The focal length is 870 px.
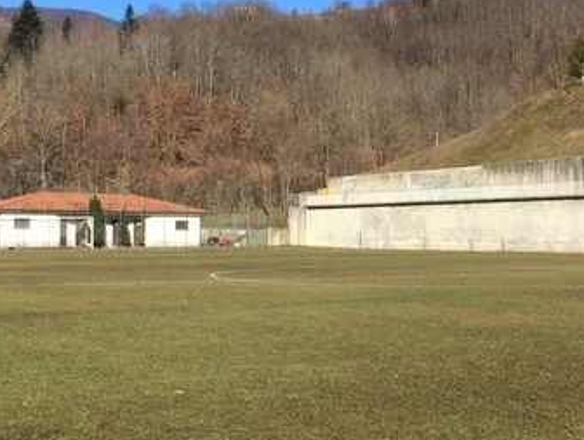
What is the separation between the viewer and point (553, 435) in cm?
712

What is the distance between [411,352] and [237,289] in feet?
40.6

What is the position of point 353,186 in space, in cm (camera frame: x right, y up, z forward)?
(470, 251, 6612)

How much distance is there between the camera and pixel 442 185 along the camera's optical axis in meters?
57.6

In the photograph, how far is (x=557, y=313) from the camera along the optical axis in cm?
1635

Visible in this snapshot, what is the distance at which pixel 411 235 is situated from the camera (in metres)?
60.2

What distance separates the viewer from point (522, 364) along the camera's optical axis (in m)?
10.6

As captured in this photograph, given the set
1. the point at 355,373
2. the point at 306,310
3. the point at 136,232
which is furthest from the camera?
the point at 136,232

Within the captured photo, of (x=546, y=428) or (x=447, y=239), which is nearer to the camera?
(x=546, y=428)

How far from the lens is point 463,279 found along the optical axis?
2711cm

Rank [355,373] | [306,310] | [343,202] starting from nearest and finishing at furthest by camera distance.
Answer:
[355,373], [306,310], [343,202]

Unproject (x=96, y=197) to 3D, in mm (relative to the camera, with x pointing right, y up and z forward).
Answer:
(-17307, 2015, 77854)

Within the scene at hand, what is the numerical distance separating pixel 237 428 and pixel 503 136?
68.0 meters

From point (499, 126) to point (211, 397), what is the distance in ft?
232

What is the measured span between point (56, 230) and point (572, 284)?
59909 mm

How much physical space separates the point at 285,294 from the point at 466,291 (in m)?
4.58

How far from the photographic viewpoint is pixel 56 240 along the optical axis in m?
76.6

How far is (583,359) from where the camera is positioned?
1095 centimetres

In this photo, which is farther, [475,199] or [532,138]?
[532,138]

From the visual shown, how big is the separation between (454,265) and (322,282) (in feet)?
38.0

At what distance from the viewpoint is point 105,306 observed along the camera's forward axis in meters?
18.9

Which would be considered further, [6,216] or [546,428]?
[6,216]

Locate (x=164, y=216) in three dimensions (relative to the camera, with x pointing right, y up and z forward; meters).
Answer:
(-11.65, 0.33, 80.19)
